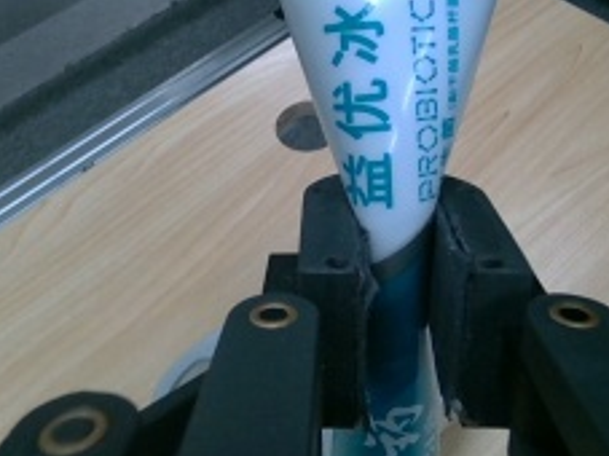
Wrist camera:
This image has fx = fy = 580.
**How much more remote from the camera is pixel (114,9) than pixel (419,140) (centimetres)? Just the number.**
137.6

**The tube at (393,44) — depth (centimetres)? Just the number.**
7.6

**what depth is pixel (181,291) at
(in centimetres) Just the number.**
37.6

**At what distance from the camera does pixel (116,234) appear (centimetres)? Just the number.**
40.2

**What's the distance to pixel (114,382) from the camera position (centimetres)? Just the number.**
35.0

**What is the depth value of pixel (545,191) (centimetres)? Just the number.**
38.7

